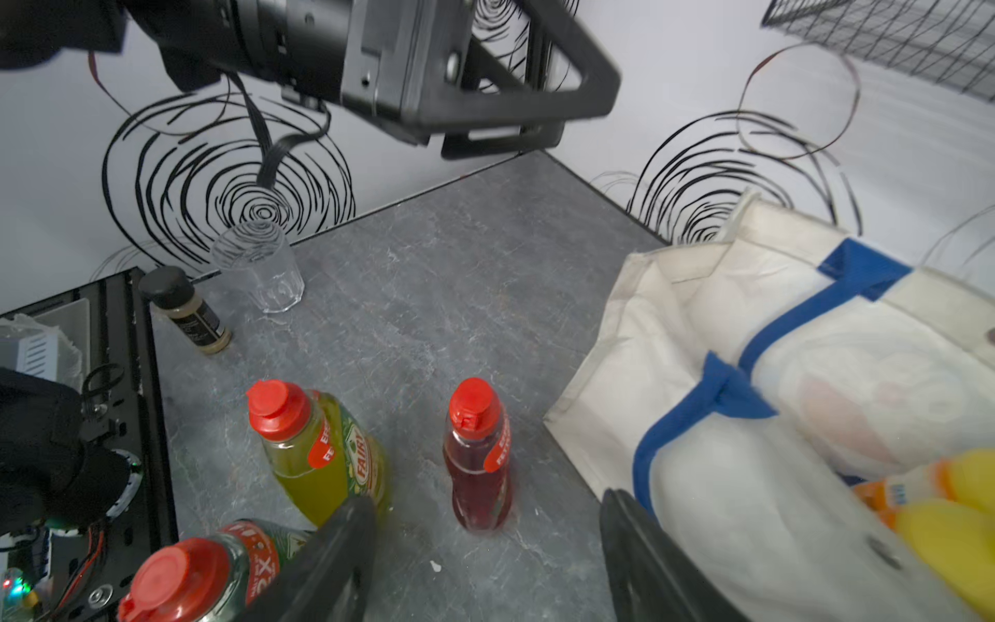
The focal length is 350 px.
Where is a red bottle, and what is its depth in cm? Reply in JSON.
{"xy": [478, 430], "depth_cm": 19.8}
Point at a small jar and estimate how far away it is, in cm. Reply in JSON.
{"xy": [164, 286], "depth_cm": 36.2}
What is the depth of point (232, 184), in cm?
51.8
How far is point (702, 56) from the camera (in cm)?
47.7
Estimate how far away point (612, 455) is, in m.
0.328
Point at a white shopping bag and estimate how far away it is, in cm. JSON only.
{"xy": [765, 519], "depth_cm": 22.0}
